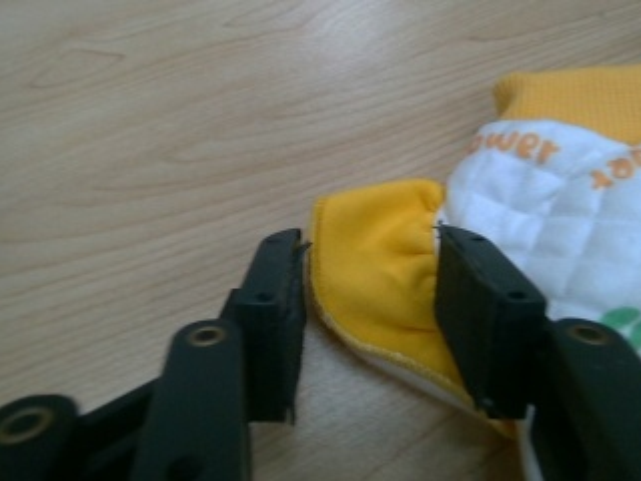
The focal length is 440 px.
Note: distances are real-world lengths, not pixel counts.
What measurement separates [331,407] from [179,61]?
12.5 cm

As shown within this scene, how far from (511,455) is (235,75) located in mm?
138

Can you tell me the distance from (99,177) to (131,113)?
0.084ft

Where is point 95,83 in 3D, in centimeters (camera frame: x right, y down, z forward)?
(-7.5, -5.3, 14.6)

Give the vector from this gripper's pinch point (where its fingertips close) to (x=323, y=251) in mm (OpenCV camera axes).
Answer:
(-11, -5, -20)

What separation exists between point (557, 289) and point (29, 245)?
129mm

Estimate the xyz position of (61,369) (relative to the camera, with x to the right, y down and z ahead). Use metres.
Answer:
(-0.062, 0.031, 0.103)

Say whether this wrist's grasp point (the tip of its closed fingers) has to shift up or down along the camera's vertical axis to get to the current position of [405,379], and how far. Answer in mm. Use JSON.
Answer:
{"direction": "down", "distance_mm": 24}

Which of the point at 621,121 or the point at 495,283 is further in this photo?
the point at 621,121

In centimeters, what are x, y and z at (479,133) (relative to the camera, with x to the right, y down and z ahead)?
(3.7, -2.5, 10.0)

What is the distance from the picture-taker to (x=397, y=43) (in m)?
0.159

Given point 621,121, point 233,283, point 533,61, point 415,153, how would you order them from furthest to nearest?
point 533,61 > point 415,153 > point 233,283 > point 621,121

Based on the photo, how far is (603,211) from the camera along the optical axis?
0.272 ft

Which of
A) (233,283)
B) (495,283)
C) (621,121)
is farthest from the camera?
(233,283)

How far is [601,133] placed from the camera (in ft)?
0.304

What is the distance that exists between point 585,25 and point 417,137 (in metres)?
0.093

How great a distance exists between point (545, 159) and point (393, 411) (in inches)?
2.58

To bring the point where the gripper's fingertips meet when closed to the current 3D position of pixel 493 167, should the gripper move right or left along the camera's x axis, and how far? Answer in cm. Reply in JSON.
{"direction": "right", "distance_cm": 2.6}

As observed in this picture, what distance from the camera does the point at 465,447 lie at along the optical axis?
9.8cm

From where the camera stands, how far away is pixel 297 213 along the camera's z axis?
0.125 m

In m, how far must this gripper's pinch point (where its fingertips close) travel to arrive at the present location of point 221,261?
0.038

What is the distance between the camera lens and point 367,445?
98mm

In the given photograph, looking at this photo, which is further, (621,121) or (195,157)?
(195,157)

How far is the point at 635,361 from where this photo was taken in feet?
0.196

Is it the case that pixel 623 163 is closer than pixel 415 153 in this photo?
Yes

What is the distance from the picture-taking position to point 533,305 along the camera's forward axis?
68 mm

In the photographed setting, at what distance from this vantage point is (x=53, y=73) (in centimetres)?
14.8
